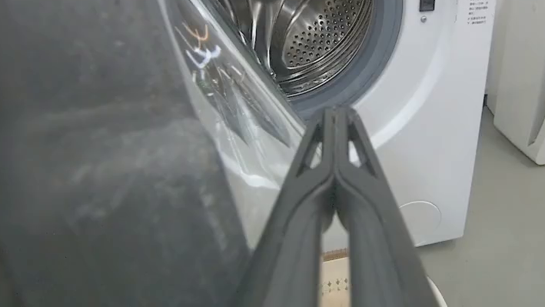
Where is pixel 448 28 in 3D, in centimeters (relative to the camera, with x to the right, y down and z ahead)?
(24.0, -17.0, 47.1)

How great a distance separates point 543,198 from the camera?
30.11 inches

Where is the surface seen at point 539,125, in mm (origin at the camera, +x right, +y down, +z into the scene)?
(636, -57, 806)

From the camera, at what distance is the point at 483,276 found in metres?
0.65

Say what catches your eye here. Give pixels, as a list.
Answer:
- door (9, 135)

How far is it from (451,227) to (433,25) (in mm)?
390

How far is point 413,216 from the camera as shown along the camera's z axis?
0.65m

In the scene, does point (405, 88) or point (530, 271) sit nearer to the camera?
point (405, 88)

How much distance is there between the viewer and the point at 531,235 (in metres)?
0.70

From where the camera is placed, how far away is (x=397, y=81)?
0.52 metres

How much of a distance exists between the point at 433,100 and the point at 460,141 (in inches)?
3.94

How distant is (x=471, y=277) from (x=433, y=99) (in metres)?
0.35

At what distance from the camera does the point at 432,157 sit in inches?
22.95

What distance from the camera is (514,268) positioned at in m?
0.65

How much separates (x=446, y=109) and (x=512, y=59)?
0.49 m

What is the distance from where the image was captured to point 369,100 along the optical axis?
0.54m
